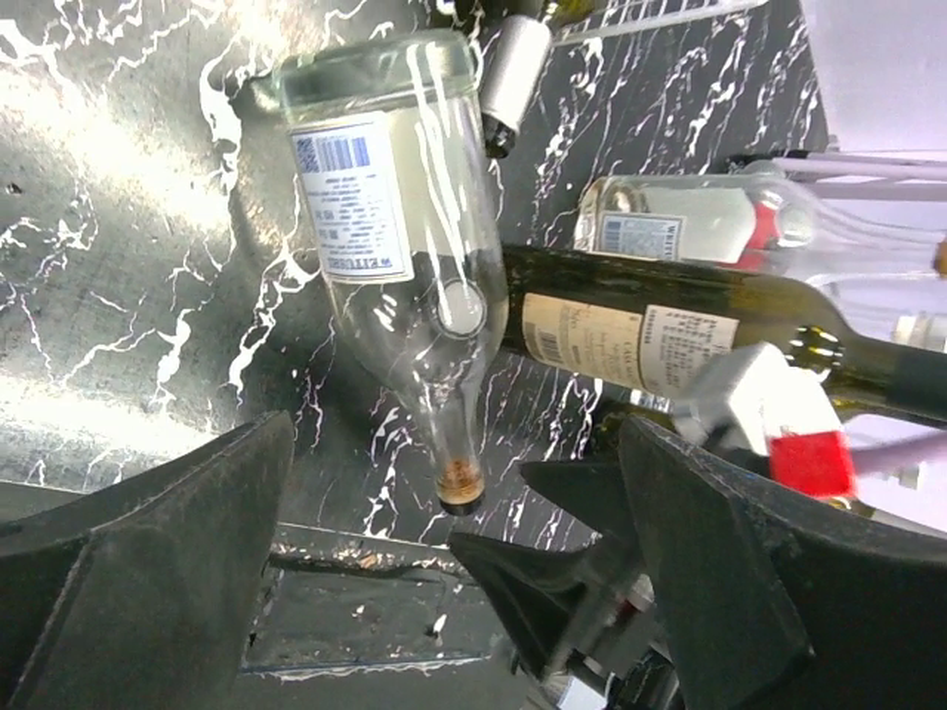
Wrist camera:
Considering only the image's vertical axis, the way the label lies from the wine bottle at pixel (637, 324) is up.
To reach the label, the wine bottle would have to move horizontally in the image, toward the left.
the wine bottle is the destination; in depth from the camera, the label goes farther
